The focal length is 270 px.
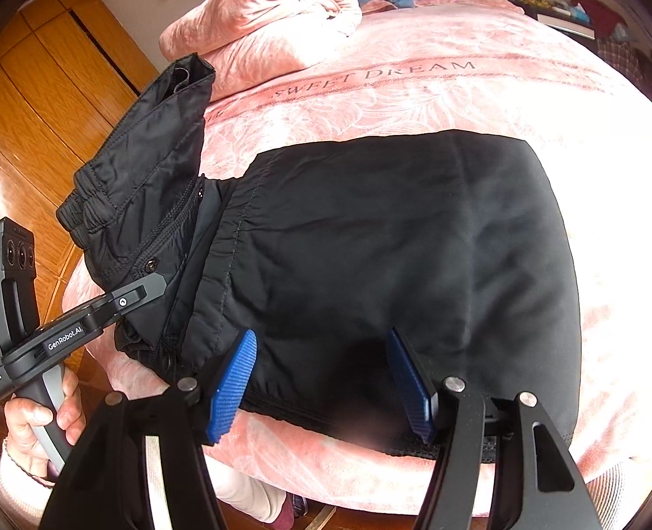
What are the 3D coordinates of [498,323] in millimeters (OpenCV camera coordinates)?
(79, 26, 102)

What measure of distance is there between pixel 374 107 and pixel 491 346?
336 millimetres

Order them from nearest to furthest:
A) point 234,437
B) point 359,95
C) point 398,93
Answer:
point 234,437, point 398,93, point 359,95

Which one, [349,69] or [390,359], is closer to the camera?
[390,359]

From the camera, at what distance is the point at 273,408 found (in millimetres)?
137

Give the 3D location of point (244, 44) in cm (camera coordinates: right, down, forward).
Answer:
(-21.8, -59.6, 50.8)

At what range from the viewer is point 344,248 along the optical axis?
0.500 feet

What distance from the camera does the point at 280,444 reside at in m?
0.145

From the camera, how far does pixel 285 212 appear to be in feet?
0.594

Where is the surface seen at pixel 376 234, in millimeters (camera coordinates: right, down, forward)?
(28, -17, 148)

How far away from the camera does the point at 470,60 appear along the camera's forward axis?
0.319 m

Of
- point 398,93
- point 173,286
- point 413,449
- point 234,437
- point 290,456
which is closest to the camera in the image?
point 413,449

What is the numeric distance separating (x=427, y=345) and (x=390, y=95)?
35.6 centimetres

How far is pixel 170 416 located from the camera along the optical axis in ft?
0.184

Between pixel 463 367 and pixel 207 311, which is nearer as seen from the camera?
pixel 463 367

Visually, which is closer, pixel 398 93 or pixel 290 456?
pixel 290 456

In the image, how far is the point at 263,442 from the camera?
150 mm

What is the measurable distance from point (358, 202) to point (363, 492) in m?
0.181

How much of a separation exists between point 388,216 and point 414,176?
0.110ft

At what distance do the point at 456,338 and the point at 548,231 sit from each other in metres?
0.085

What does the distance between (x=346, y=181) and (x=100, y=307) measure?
0.182 metres

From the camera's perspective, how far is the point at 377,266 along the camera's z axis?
5.50 inches

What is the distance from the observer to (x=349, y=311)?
13.7 centimetres
